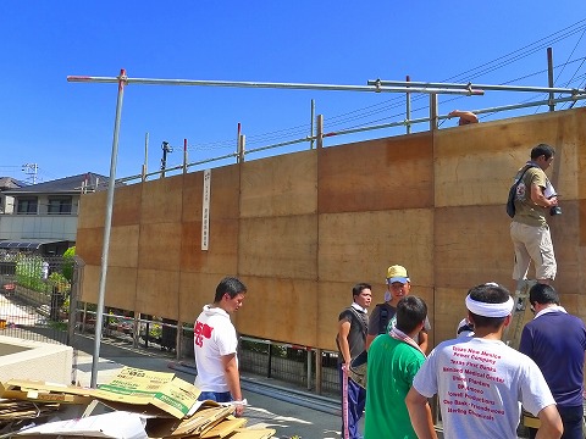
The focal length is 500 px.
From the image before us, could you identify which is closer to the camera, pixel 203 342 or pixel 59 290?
pixel 203 342

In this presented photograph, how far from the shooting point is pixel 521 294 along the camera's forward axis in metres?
4.48

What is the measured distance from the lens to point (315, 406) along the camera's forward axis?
262 inches

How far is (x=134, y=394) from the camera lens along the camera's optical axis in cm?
315

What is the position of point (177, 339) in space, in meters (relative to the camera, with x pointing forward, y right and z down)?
(9.63, -2.17, 2.28)

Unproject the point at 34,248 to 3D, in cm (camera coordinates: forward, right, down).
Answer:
(3529, -1746, 195)

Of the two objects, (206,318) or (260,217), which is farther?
(260,217)

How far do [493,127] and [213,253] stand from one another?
5312mm

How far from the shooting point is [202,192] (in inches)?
365

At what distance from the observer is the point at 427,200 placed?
19.0ft

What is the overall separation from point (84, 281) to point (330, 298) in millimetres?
8608

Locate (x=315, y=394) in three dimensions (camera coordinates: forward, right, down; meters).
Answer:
(7.05, 0.33, 2.48)

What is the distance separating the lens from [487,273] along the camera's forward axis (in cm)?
517

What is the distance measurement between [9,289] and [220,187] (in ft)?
23.3

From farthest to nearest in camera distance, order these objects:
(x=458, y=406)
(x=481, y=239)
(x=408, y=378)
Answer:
(x=481, y=239) > (x=408, y=378) > (x=458, y=406)

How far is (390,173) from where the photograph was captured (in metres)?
6.23

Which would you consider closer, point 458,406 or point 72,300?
point 458,406

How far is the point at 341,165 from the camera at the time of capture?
683 cm

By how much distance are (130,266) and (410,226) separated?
23.9ft

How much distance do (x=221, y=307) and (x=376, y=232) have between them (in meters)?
2.90

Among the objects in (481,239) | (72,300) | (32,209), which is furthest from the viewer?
(32,209)

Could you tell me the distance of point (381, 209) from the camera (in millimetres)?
6276

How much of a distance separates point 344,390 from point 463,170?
2.72 metres
